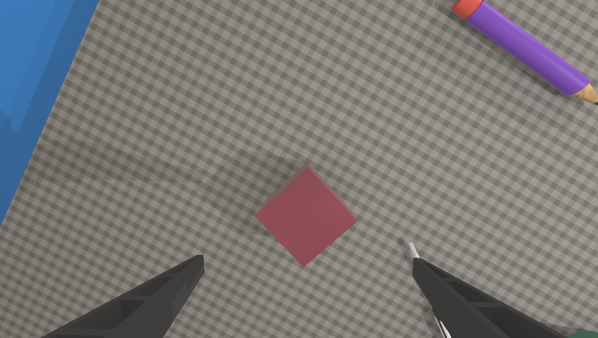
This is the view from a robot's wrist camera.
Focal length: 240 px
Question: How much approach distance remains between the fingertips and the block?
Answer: 60 millimeters.

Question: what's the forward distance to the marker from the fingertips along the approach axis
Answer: 99 millimeters.

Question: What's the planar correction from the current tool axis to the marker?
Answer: 158 millimeters right, then 114 millimeters up.

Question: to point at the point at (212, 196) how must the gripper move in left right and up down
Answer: 80 millimeters left, then 0 millimeters up.

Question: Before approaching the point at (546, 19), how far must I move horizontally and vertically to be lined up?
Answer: 182 millimeters right, then 140 millimeters up.

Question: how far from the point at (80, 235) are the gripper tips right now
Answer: 228 millimeters.

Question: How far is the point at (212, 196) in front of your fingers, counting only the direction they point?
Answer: 107 millimeters.

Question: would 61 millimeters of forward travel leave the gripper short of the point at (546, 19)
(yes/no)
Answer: Yes.

